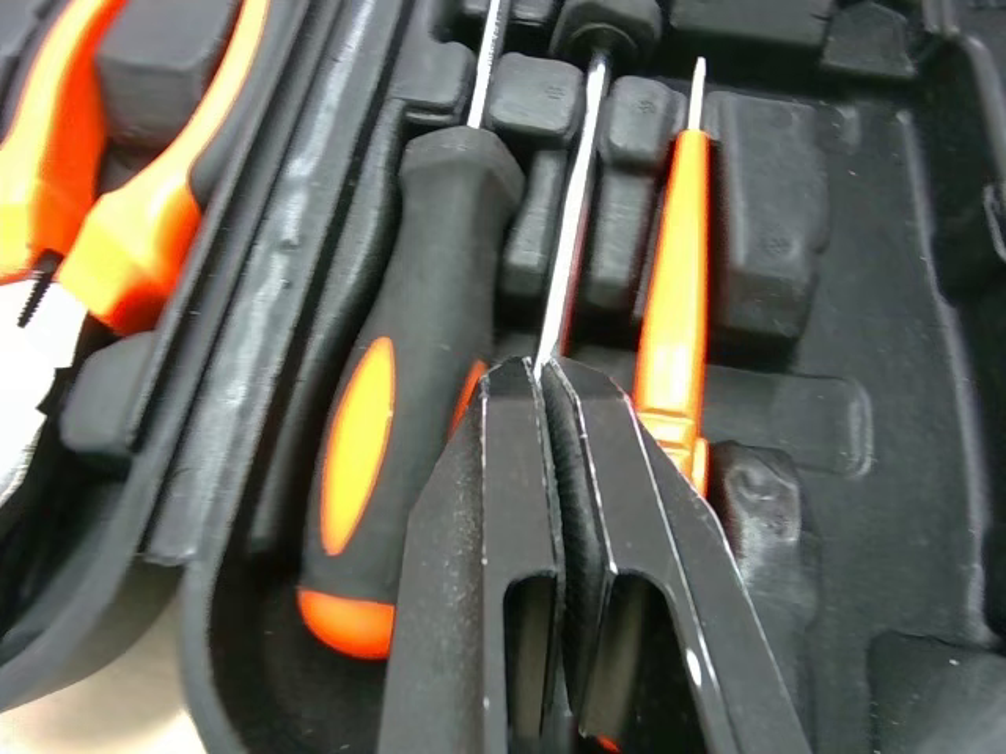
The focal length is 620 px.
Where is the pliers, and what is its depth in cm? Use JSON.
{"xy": [95, 142], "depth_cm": 13.1}
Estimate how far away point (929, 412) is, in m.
0.123
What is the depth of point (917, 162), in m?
0.143
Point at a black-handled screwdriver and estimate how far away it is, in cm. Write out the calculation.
Pixel: (400, 393)
Edge pixels: (370, 311), (490, 345)
Span in the image = √((490 - 370)² + (345 - 311)²) = 125 px
Real span ≈ 2.1 cm
Depth = focal length · real span / span in the image = 620 · 2.1 / 125 = 10.4 cm
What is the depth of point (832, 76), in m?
0.147
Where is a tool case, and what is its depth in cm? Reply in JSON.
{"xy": [881, 313], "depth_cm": 13.1}
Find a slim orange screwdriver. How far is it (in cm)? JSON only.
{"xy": [668, 299], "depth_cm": 11.0}
